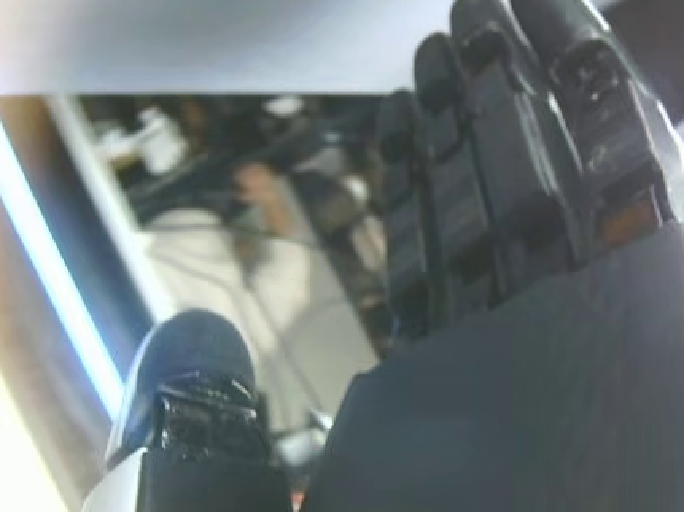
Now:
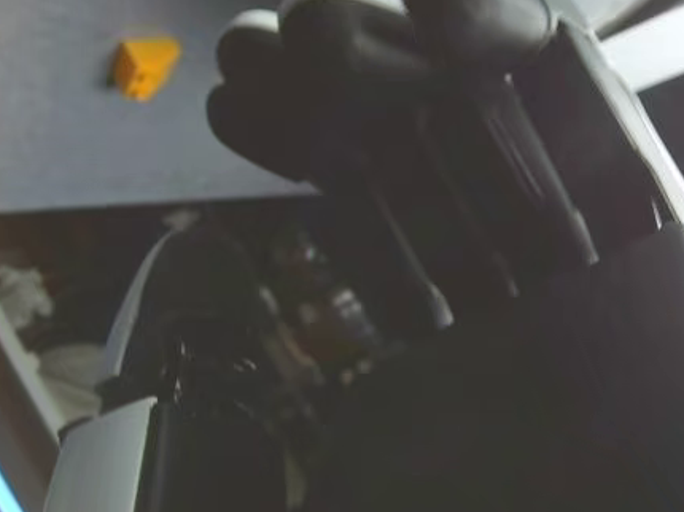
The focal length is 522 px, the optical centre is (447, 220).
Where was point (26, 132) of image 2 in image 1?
out of view
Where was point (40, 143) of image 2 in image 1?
[152, 9]
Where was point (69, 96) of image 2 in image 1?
out of view
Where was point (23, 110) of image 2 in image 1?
out of view
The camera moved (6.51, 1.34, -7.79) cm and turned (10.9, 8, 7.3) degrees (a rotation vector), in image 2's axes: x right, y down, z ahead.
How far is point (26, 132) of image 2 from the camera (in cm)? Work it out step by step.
Same point in image 1: out of view, so can't triangulate
Estimated depth ≈ 32.4 cm
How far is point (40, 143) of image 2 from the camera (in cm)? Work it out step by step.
Same point in image 1: (152, 9)
Lens distortion: small
Without the rotation = (152, 9) rotated by (-10.9, -8, -7.3) degrees = (46, 148)
Parallax in x = 46 − 40 = 6 px, too small to triangulate
Estimated depth ≈ 34.3 cm
